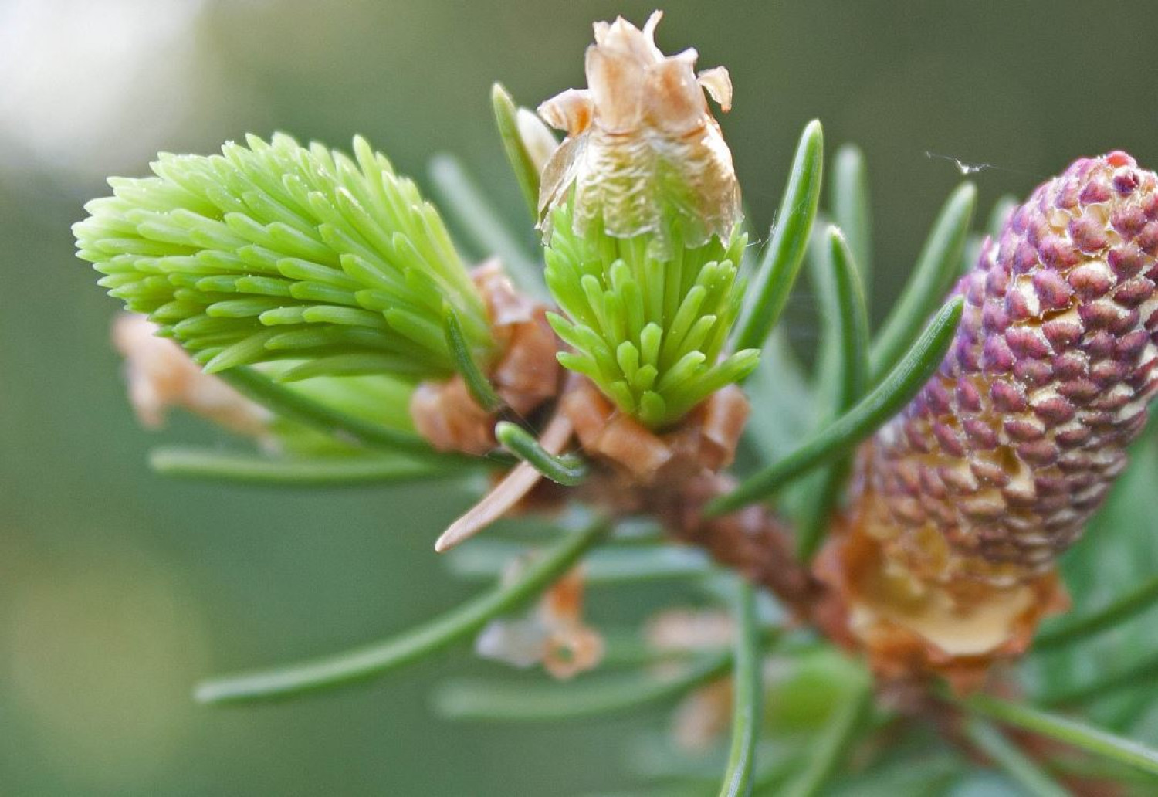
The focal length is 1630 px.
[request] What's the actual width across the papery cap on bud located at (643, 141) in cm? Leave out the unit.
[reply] 0.9
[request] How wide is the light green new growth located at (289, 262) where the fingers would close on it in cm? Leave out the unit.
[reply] 1.1
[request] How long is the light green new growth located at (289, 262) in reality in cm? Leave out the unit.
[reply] 2.1
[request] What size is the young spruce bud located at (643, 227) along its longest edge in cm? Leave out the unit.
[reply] 2.0
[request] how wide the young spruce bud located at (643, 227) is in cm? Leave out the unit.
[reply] 1.0
